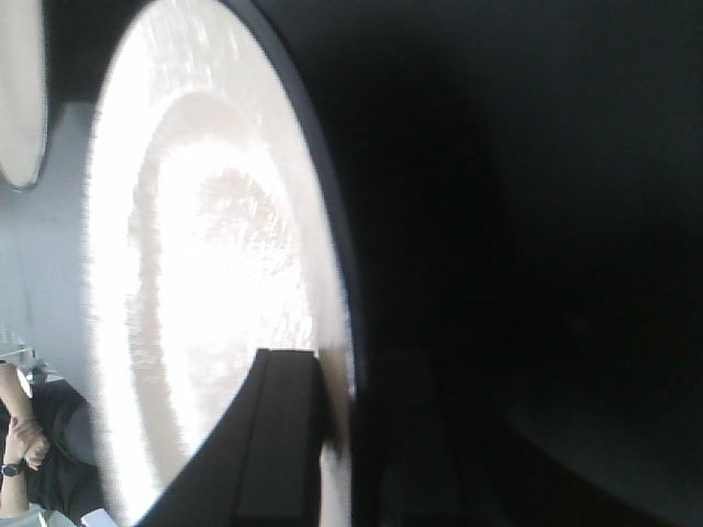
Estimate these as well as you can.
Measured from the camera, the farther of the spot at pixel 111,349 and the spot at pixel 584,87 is the spot at pixel 111,349.
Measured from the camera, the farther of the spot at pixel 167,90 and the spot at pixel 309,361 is the spot at pixel 167,90.
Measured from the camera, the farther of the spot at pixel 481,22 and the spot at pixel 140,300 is the spot at pixel 140,300.
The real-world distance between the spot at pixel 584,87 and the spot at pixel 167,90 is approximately 124 millimeters.
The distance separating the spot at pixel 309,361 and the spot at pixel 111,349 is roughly 171 millimeters.
